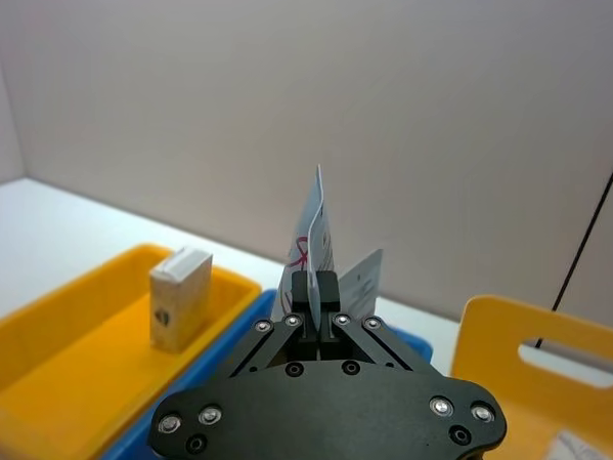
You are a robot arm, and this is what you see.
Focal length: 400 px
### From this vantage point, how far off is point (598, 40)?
0.352 m

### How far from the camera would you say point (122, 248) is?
0.600 m

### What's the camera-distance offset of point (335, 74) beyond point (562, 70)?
0.077 m

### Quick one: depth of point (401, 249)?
0.510 m

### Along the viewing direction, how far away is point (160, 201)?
0.666 m

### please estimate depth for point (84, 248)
0.589 m

